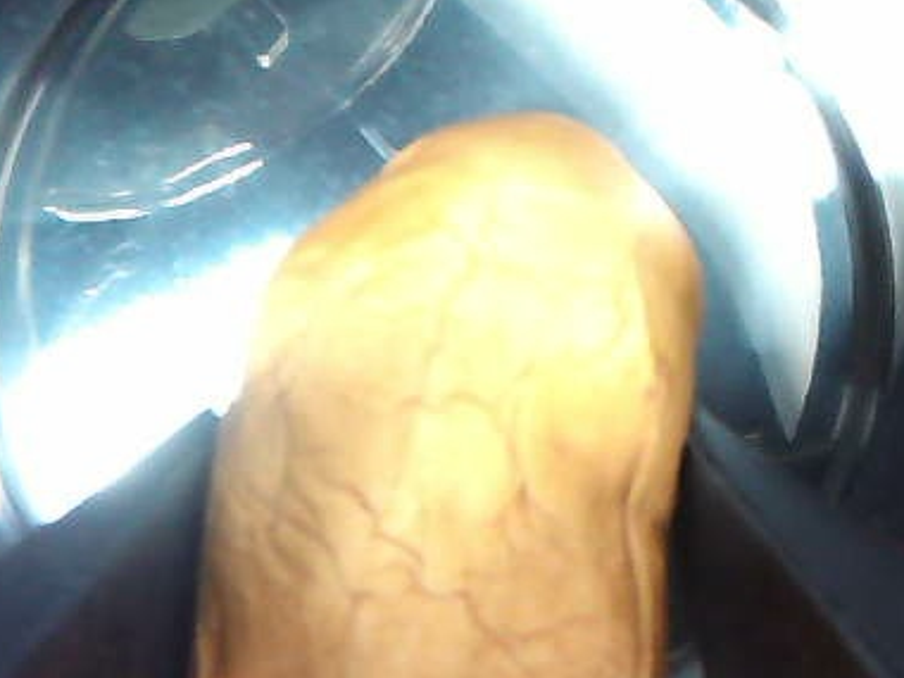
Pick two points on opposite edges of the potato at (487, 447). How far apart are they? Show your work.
Actual span ≈ 4.3 cm
Edges: (226, 420), (677, 468)
Apparent span = sqrt((677 - 226)^2 + (468 - 420)^2) = 454 px
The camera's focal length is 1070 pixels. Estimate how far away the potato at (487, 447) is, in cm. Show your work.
Depth = focal length * actual span / apparent span = 1070 * 4.3 / 454 = 10.1 cm
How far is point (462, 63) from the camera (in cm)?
16.7
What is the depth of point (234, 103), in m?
0.17
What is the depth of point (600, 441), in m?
0.10
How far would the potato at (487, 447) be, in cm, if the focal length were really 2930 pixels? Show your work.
Depth = focal length * actual span / apparent span = 2930 * 4.3 / 454 = 27.8 cm
